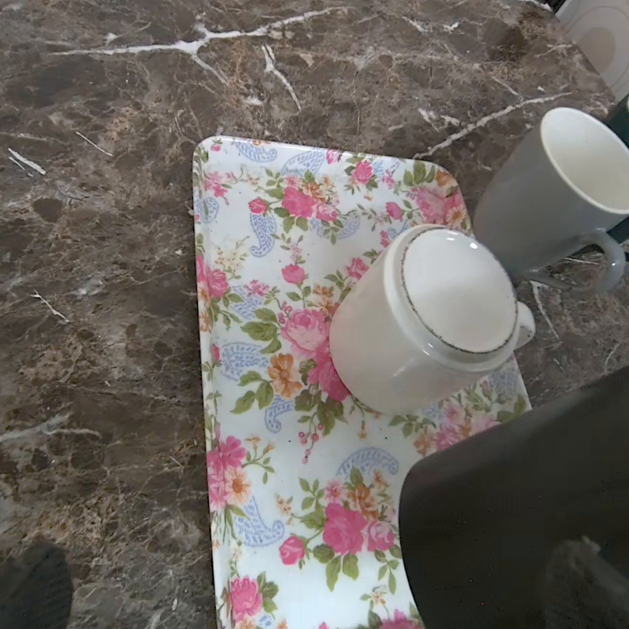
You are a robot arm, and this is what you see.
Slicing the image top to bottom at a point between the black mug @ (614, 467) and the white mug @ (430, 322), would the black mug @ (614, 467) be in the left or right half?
right
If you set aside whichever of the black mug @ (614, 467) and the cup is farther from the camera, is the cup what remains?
no
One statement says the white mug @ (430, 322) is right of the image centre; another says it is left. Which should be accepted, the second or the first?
the first
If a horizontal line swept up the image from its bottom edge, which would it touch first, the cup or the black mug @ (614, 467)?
the black mug
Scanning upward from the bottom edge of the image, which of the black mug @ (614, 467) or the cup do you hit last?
the cup
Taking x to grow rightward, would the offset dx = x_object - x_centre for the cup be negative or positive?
positive
